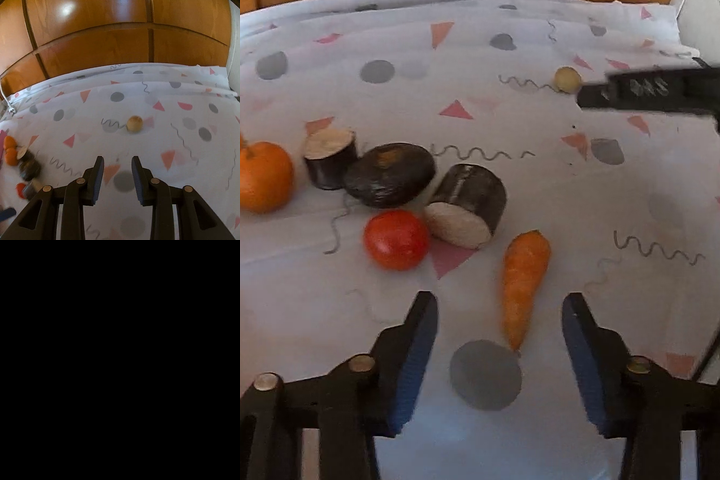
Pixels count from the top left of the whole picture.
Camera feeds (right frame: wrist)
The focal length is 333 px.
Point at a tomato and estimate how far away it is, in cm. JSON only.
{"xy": [396, 239], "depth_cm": 14.0}
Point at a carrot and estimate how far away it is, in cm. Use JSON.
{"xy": [524, 285], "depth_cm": 14.5}
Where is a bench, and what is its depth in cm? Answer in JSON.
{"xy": [636, 182], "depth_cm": 22.9}
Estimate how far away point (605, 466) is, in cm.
10.5
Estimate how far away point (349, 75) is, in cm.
24.6
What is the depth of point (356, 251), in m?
0.152
